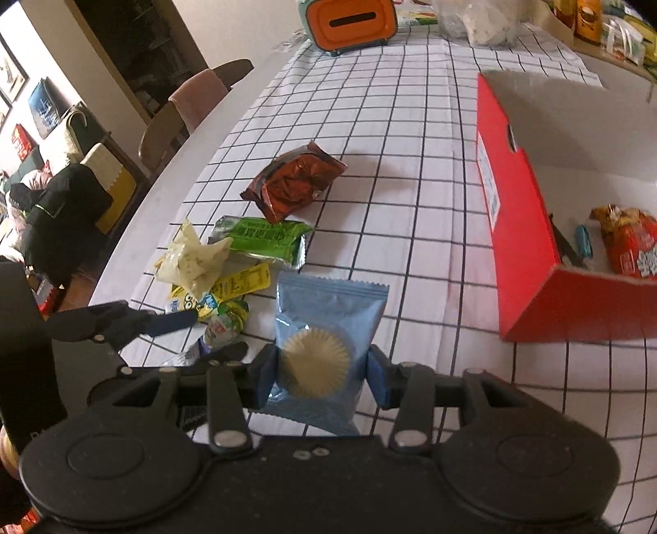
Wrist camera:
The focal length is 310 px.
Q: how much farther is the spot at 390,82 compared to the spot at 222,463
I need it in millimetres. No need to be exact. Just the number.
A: 366
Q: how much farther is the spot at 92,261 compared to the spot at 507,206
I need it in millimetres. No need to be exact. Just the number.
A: 1211
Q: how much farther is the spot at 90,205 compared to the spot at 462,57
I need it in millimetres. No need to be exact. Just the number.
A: 900
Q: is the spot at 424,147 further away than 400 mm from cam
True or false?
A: false
